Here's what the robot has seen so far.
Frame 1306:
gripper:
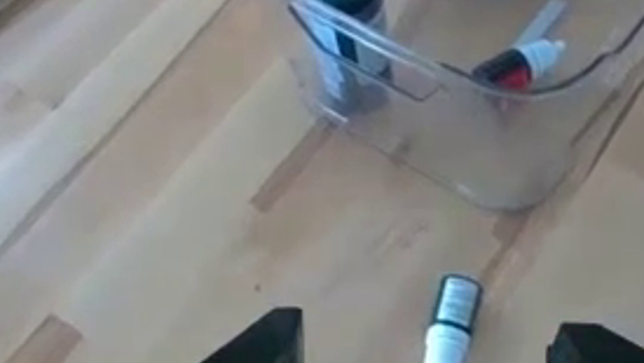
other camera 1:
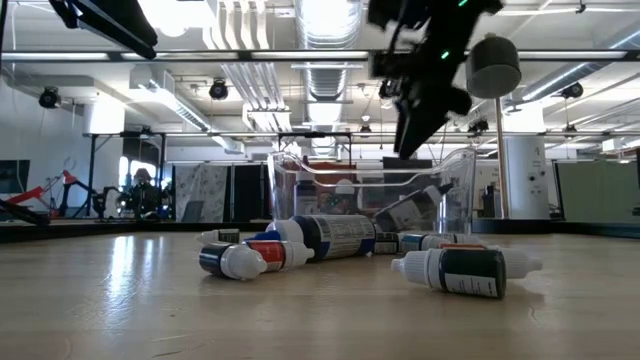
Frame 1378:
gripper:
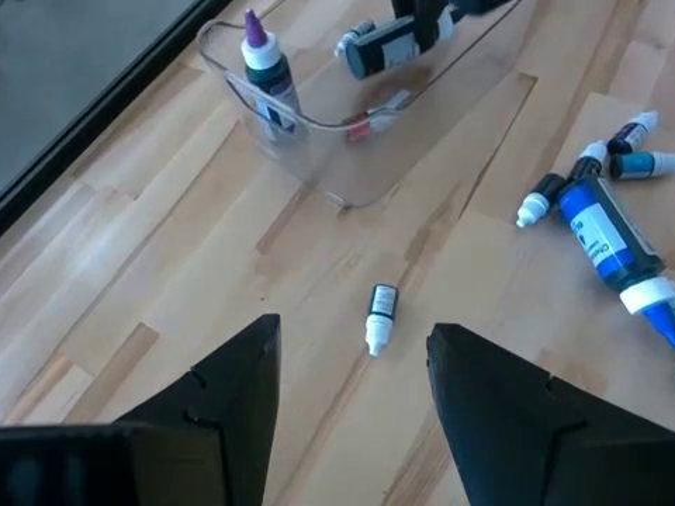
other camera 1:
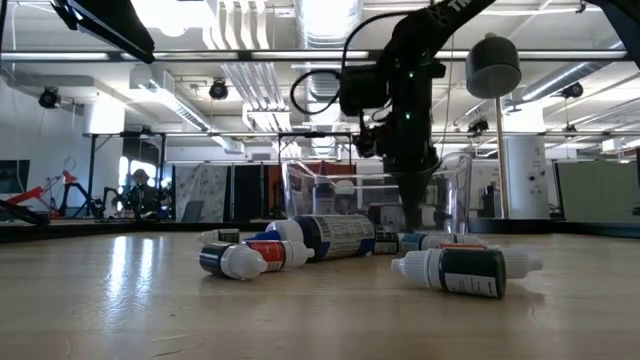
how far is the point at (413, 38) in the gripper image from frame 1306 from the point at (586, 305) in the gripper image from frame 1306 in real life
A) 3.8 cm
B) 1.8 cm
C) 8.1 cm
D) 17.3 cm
D
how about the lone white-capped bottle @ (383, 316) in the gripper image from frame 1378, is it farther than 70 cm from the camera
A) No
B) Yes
A
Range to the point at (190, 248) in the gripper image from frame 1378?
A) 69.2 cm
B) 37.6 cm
B
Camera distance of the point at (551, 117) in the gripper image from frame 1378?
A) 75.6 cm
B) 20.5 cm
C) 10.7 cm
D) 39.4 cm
D
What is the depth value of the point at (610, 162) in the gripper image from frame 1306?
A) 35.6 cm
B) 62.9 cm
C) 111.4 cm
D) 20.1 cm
A
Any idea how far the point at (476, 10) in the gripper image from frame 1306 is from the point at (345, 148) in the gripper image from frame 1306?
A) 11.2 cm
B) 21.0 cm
A
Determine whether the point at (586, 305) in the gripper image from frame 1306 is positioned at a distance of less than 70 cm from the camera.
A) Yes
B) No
A
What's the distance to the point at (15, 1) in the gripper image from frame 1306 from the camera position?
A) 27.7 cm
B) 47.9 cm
B
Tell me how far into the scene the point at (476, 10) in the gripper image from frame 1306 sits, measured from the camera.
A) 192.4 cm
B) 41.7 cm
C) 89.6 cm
B
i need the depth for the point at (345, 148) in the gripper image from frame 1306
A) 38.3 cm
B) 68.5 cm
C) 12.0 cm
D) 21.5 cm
A
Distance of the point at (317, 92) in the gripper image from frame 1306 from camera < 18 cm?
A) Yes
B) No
B
